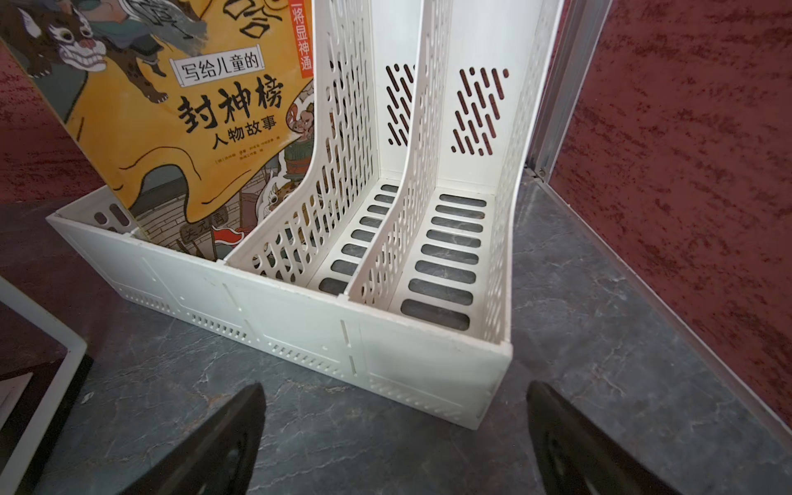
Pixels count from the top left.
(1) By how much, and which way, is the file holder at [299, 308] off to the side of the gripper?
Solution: 0.053 m to the left, more or less.
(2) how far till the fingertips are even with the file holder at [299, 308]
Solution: Roughly 0.062 m.
